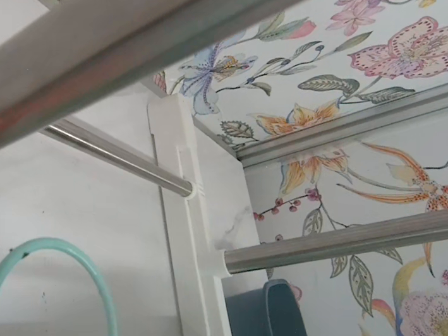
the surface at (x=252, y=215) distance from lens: 834 mm
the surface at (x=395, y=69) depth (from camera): 772 mm
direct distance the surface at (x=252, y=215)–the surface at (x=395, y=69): 313 mm
